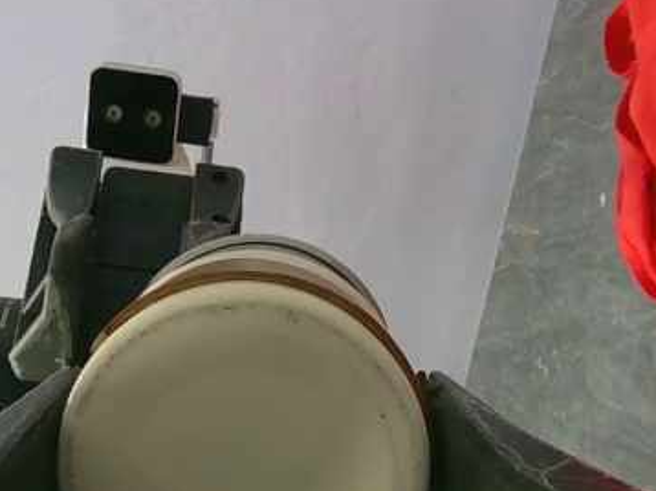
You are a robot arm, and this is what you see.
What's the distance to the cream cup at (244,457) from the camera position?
11.7 cm

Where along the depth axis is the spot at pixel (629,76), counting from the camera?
51.8 cm

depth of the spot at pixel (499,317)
71.0 cm

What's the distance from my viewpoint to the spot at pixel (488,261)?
74.8 cm

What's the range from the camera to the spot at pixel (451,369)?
79.6 cm

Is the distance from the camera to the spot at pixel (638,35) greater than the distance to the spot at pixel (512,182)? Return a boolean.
false

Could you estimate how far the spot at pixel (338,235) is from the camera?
77.0 cm

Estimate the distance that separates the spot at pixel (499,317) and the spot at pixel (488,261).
6.7 cm

